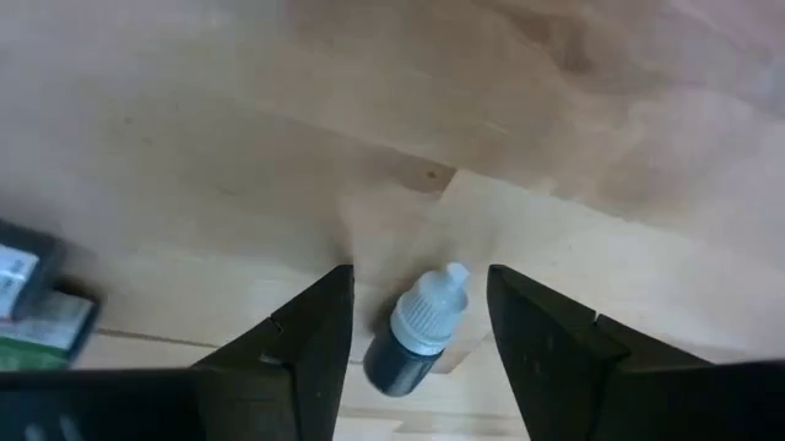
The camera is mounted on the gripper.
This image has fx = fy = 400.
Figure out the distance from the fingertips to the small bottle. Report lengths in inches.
0.7 in.
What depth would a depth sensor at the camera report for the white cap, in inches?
4.2 in.
